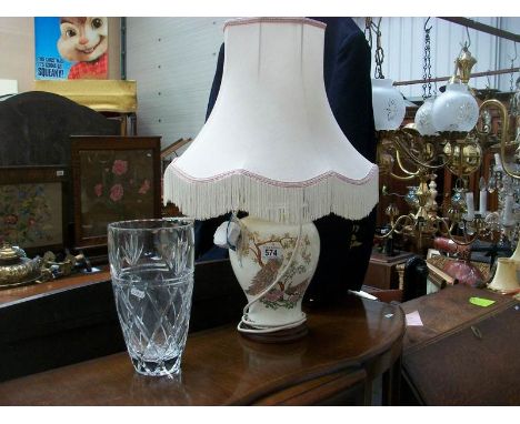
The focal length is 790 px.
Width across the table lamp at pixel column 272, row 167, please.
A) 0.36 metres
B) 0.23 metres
A) 0.36 metres
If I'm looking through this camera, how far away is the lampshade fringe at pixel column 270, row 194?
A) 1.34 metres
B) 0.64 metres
A) 1.34 metres
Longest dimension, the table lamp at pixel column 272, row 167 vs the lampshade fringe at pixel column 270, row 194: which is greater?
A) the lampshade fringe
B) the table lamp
B) the table lamp
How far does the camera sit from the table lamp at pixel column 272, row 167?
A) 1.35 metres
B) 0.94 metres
A) 1.35 metres
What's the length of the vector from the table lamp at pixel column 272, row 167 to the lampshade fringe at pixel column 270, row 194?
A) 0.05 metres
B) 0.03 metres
A) 0.05 metres
